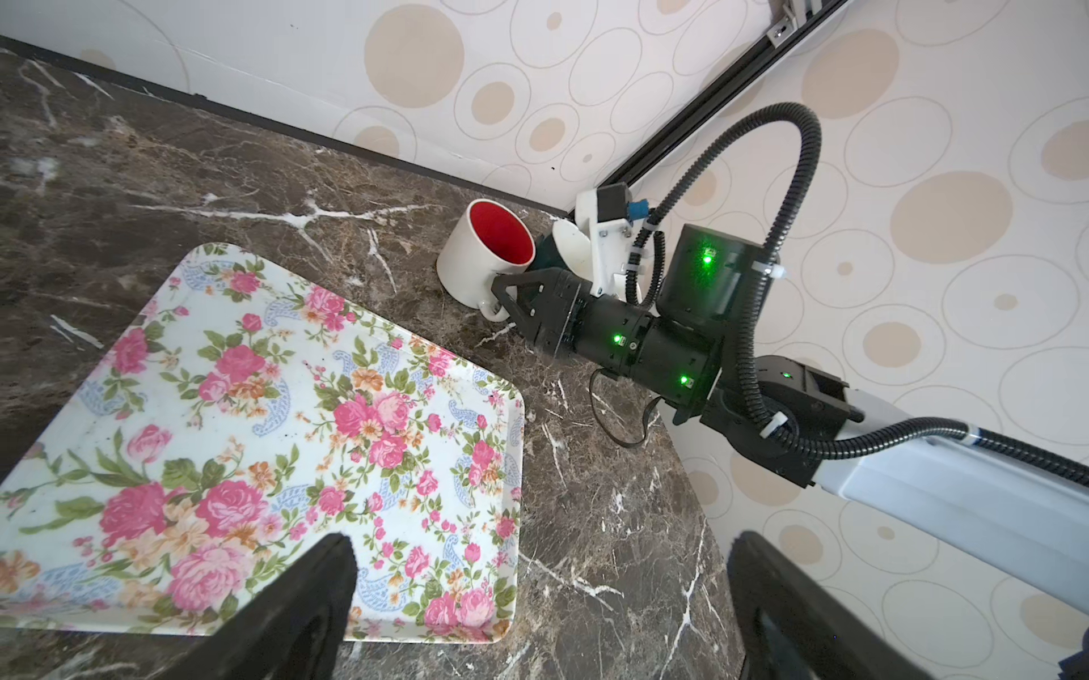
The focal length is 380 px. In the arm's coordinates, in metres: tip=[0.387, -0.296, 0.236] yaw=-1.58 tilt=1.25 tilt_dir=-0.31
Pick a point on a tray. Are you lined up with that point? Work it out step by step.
Tray: at (265, 412)
Going straight down, the gripper lands at: (278, 621)
Error right in the image ≈ -0.050 m
Error up in the image ≈ 0.107 m
Image right, in the arm's axes = (cos(yaw), sin(yaw)) = (cos(-1.58), sin(-1.58)) = (-0.009, -1.000)
Image up, in the arm's axes = (-sin(yaw), cos(yaw)) = (1.000, -0.009)
Move = error right × image right + error up × image up = -0.050 × (-0.009, -1.000) + 0.107 × (1.000, -0.009) = (0.107, 0.049) m
Target = tip + move = (0.387, -0.296) + (0.107, 0.049) = (0.494, -0.247) m
Distance to move = √(0.107² + 0.049²) = 0.118 m
Lined up (within 0.02 m)? 0.118 ≥ 0.02, so no
